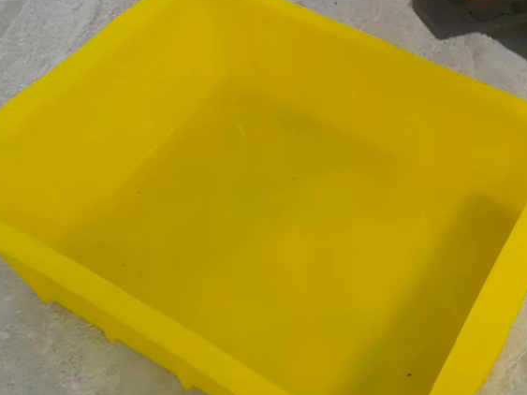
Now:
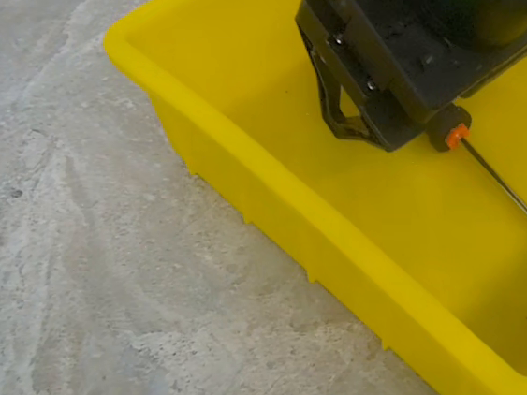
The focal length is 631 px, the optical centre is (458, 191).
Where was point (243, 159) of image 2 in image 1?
[84, 294]
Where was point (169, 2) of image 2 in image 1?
out of view
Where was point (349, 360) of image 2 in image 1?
out of view
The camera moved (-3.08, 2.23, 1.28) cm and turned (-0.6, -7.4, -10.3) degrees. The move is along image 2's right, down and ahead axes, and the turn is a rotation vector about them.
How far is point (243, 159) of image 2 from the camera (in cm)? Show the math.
Same point in image 1: (84, 294)
Lens distortion: small, but non-square pixels can throw off triangulation
Estimated depth ≈ 24.3 cm
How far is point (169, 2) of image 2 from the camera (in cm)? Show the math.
Same point in image 1: out of view, so can't triangulate
Estimated depth ≈ 29.1 cm
